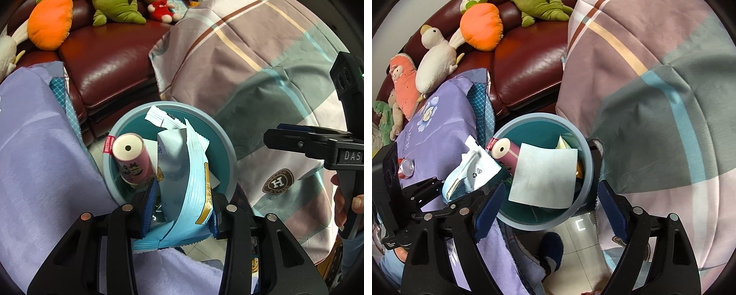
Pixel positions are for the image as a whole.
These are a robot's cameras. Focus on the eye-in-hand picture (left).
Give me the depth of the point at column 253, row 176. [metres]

0.261

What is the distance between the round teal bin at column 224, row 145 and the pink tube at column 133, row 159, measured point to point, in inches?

6.8

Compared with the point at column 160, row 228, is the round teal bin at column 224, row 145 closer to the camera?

No

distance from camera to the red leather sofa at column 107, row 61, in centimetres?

30.4

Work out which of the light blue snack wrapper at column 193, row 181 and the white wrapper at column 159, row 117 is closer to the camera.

light blue snack wrapper

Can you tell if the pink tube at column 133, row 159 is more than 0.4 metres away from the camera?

No

